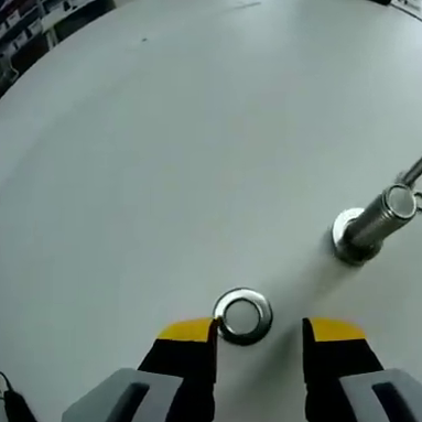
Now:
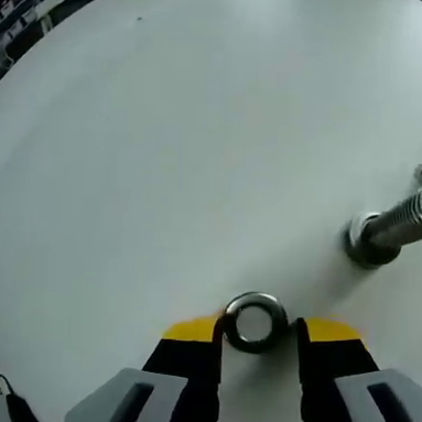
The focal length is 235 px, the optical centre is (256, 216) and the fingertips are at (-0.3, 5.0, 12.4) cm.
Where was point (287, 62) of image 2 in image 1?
[281, 80]
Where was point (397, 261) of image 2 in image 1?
[379, 258]
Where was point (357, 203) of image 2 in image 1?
[340, 207]
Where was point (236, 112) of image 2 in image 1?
[232, 128]
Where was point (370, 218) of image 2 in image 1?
[352, 220]
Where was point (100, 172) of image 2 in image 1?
[104, 182]
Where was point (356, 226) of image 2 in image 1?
[338, 226]
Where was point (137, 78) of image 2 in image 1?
[141, 96]
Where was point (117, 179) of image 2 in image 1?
[120, 188]
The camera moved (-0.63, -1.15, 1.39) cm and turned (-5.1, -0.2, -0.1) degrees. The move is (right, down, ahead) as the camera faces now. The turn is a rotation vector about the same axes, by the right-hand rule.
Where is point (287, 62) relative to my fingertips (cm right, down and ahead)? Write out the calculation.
Same point in image 1: (281, 80)
Lens distortion: too large to triangulate
Depth by eye ≈ 18.6 cm
Right of the camera ≈ 2.9 cm
Down from the camera ≈ -14.6 cm
Offset = (right, down, depth) - fingertips = (2.9, -14.6, 18.6) - (-0.3, 5.0, 12.4) = (3.2, -19.6, 6.2) cm
Would the fingertips close on that exact spot? no
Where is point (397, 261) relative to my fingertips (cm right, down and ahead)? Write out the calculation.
Same point in image 1: (379, 258)
Lens distortion: too large to triangulate
Depth by eye ≈ 13.2 cm
Right of the camera ≈ 9.2 cm
Down from the camera ≈ 3.0 cm
Offset = (right, down, depth) - fingertips = (9.2, 3.0, 13.2) - (-0.3, 5.0, 12.4) = (9.5, -2.0, 0.8) cm
Would the fingertips close on that exact spot? no
